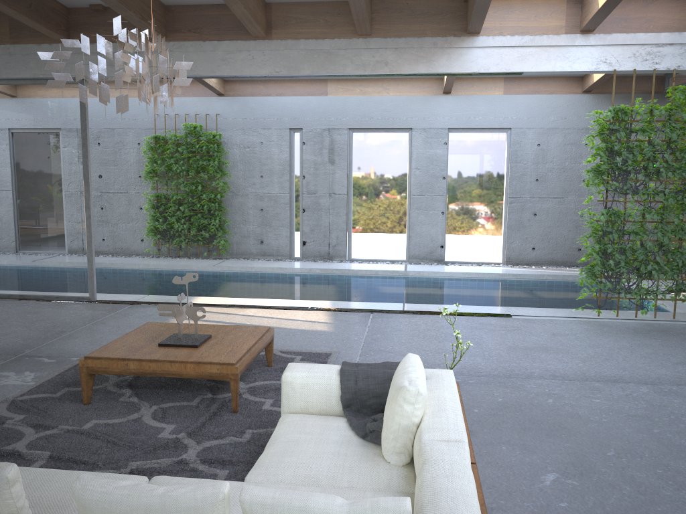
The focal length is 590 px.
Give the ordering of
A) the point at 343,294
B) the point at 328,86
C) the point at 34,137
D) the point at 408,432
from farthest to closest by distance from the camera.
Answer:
the point at 328,86
the point at 343,294
the point at 34,137
the point at 408,432

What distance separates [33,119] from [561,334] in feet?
21.8

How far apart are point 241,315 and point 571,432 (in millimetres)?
4058

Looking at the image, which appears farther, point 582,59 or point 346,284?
point 346,284

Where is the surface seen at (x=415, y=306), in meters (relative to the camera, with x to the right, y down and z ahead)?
(0.91, 0.61, 7.41)

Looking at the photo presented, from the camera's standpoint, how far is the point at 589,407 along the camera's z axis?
414cm

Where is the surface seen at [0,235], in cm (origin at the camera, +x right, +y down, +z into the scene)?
(-435, -28, 755)

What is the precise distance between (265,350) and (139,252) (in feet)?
25.1

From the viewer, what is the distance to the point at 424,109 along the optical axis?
10740mm

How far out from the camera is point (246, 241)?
11447 mm

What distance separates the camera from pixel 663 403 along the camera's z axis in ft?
13.9

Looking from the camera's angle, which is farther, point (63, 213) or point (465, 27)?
point (63, 213)

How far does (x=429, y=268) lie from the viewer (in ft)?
34.2

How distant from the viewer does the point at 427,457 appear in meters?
2.27

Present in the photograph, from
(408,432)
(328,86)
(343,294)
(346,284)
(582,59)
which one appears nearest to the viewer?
(408,432)

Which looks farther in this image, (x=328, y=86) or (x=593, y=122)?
(x=328, y=86)

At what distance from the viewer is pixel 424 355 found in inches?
210

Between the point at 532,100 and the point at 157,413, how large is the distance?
8.87m

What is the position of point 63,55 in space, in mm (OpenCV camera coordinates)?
(-1545, -1112, 3283)

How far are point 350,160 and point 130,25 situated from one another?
16.4 feet

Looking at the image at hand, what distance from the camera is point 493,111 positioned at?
34.8 feet

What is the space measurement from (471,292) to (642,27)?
13.2 ft

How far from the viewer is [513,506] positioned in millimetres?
2879
